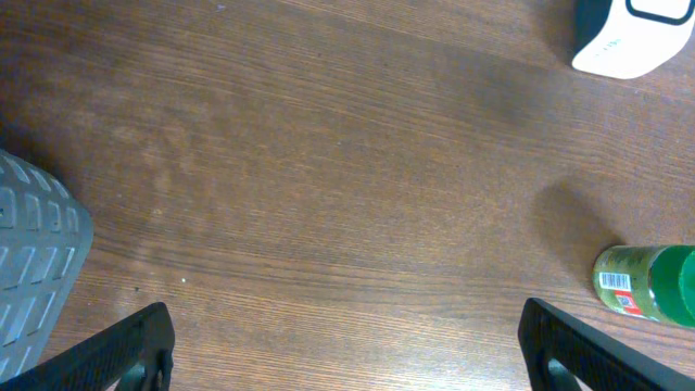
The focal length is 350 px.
how far forward must the claw go to be level with the grey basket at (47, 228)
11.0 cm

Do you need to move left to be aligned with the grey basket? Answer yes or no.
yes

